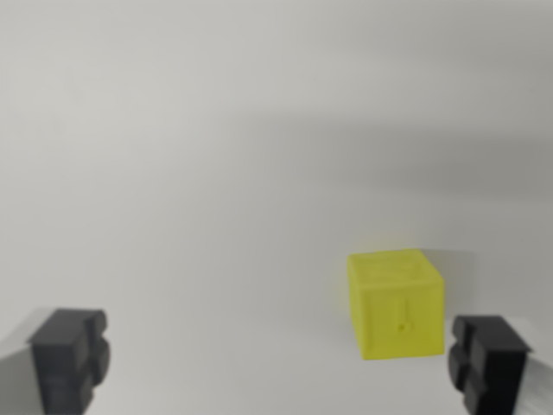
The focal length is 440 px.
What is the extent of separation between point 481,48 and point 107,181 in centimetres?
26.6

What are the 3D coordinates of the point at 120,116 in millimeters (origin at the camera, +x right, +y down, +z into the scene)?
(-110, -63, 297)

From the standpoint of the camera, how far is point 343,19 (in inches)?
10.98

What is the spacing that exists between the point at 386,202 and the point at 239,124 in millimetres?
118

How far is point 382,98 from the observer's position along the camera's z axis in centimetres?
29.2

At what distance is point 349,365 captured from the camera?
35.0 centimetres

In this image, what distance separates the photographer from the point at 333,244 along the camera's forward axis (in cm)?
32.4

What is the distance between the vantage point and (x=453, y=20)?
278 millimetres

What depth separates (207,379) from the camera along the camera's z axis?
35.6 centimetres

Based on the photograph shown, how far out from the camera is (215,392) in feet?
1.177

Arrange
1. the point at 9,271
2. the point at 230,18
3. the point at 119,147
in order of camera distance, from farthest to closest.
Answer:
the point at 9,271 → the point at 119,147 → the point at 230,18

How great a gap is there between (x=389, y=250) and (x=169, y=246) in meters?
0.162

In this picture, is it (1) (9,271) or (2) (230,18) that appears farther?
(1) (9,271)

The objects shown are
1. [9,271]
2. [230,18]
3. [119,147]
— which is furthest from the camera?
[9,271]

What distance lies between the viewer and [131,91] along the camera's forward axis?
293 mm

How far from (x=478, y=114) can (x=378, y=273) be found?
12.6 cm

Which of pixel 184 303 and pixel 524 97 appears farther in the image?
pixel 184 303

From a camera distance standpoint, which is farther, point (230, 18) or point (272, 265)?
point (272, 265)

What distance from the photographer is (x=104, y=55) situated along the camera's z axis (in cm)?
28.7

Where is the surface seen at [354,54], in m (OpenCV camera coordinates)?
(0.046, -0.100, 0.285)

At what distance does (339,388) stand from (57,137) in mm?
284

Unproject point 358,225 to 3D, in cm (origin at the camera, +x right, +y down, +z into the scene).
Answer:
(5.5, 1.2, 32.0)

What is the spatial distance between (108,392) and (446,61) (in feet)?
1.167
